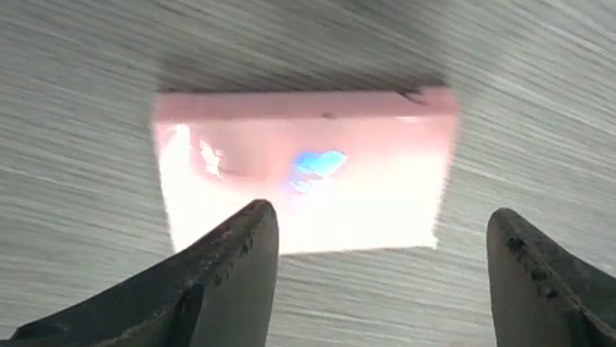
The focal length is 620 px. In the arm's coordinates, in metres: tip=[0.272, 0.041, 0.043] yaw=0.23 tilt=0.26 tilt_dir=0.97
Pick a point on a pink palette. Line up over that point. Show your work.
Pink palette: at (341, 154)
Going straight down, the gripper lands at: (366, 163)
Error right in the image ≈ -0.006 m
Error up in the image ≈ 0.004 m
Image right, in the arm's axes = (cos(yaw), sin(yaw)) = (cos(0.23), sin(0.23)) = (0.974, 0.228)
Image up, in the arm's axes = (-sin(yaw), cos(yaw)) = (-0.228, 0.974)
Move = error right · image right + error up · image up = -0.006 · (0.974, 0.228) + 0.004 · (-0.228, 0.974) = (-0.007, 0.003) m
Target = tip + move = (0.272, 0.041) + (-0.007, 0.003) = (0.265, 0.044) m
Length of the move = √((-0.007)² + 0.003²) = 0.008 m
Lined up before the move (within 0.02 m)? 0.008 < 0.02, so yes
